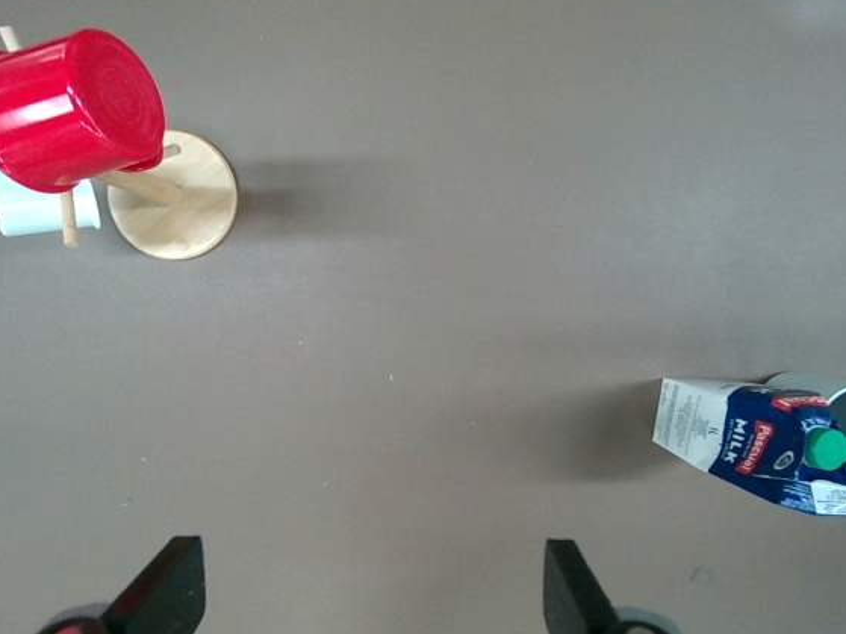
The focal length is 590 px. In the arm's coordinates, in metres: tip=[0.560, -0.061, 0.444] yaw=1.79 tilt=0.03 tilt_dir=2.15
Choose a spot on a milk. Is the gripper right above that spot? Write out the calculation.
Milk: at (763, 445)
Going straight down, the gripper lands at: (390, 379)
Offset right in the picture ≈ 0.299 m
Offset up in the picture ≈ -0.042 m
Picture right, in the arm's axes = (cos(yaw), sin(yaw)) = (cos(1.79), sin(1.79)) = (-0.217, 0.976)
Picture up, in the arm's axes = (-sin(yaw), cos(yaw)) = (-0.976, -0.217)
Move = offset right * picture right + offset up * picture up = 0.299 * (-0.217, 0.976) + (-0.042) * (-0.976, -0.217) = (-0.024, 0.301) m
Target = tip + move = (0.560, -0.061) + (-0.024, 0.301) = (0.536, 0.240) m
Length of the move = sqrt((-0.024)^2 + 0.301^2) = 0.302 m
Lined up (within 0.02 m)? 0.302 >= 0.02, so no
